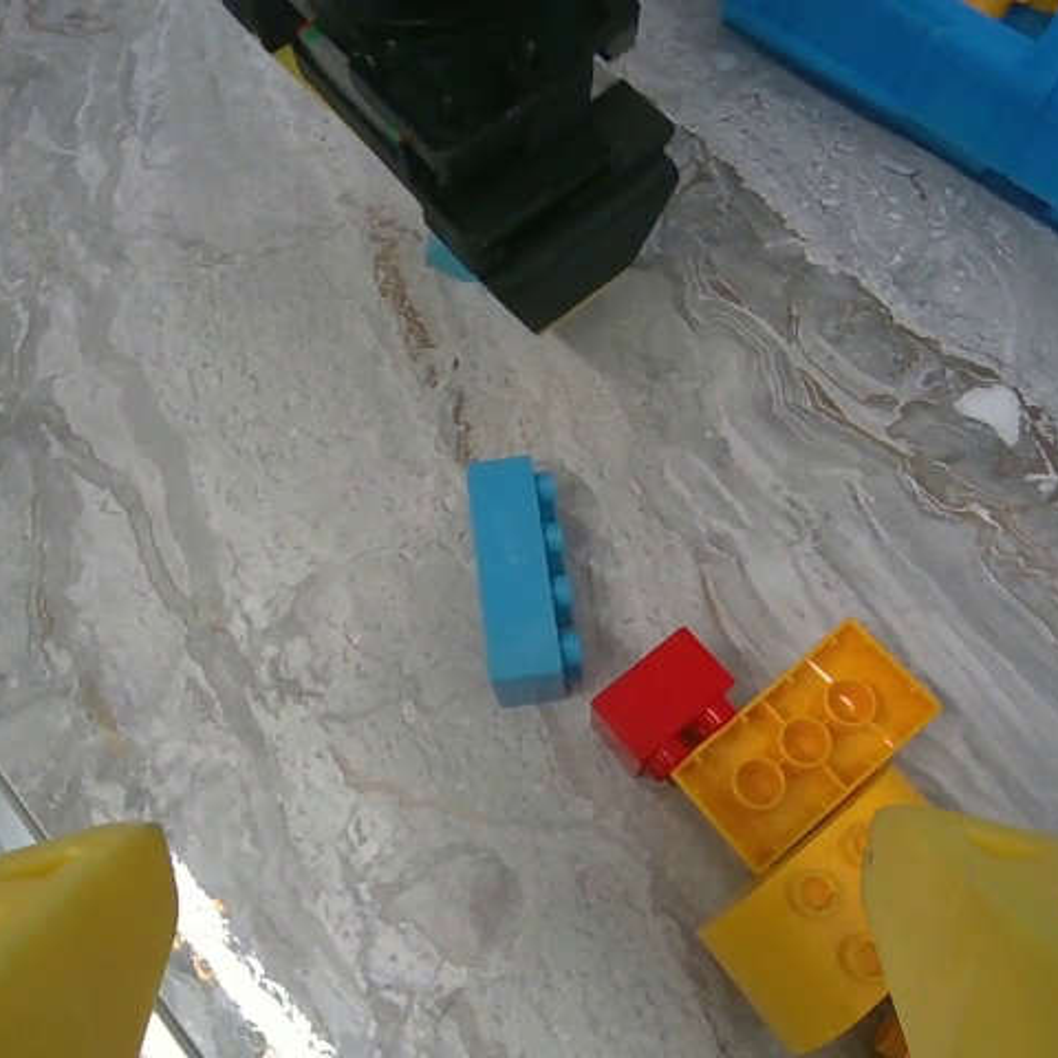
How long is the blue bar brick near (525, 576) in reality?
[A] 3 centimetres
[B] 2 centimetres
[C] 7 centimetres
[C] 7 centimetres
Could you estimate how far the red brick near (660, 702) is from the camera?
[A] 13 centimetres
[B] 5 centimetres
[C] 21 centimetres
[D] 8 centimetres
[C] 21 centimetres
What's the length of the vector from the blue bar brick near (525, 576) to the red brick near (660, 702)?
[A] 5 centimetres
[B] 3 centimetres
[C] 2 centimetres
[A] 5 centimetres
